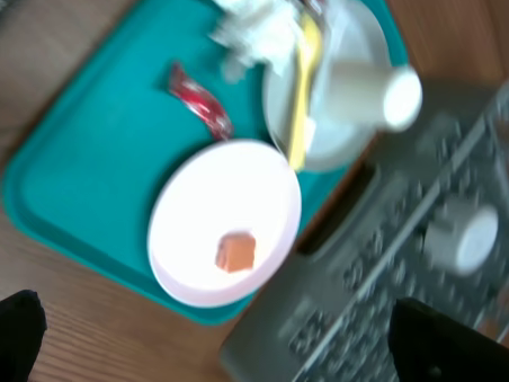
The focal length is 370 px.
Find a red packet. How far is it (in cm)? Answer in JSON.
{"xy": [199, 100], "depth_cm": 33.7}
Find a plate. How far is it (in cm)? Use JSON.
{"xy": [232, 192], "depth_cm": 39.6}
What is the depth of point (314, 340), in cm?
40.3
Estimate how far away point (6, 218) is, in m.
0.30
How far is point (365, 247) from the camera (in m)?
0.43
